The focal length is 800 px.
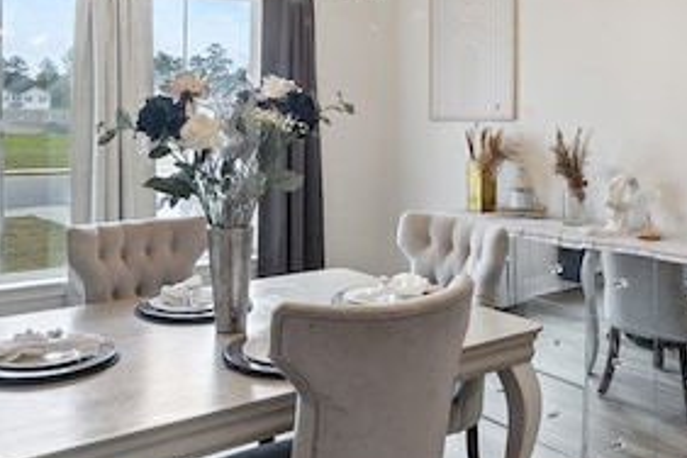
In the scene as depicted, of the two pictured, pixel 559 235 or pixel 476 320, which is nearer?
pixel 476 320

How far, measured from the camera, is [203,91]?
7.13ft

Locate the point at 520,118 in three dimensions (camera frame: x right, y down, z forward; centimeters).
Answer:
(89, -56, 401)

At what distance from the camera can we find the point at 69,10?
12.8ft

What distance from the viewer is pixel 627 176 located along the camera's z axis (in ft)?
11.2

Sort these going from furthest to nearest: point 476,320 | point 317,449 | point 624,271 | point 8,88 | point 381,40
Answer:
point 381,40 > point 8,88 > point 624,271 > point 476,320 > point 317,449

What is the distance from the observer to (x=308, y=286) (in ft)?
9.65

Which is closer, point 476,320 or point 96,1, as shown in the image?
point 476,320

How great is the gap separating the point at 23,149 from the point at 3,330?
5.63ft

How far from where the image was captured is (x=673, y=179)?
3.30 metres

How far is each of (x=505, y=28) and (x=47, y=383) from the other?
298 centimetres

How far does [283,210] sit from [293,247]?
211 mm

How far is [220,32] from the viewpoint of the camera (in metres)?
4.37

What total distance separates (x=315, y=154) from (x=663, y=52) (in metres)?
1.91

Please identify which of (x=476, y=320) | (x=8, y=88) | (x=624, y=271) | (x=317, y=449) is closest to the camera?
(x=317, y=449)

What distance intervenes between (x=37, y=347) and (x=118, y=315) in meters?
0.51

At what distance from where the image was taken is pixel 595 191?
3.62 m

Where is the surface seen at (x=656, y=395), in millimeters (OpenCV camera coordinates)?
(1199, 639, 3043)

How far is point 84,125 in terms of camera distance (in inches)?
152

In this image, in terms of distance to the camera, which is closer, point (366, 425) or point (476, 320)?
point (366, 425)

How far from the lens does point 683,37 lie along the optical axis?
3241 mm

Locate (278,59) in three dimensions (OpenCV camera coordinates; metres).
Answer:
(-0.35, -0.92, 4.34)

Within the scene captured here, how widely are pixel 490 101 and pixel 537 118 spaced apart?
0.33 m
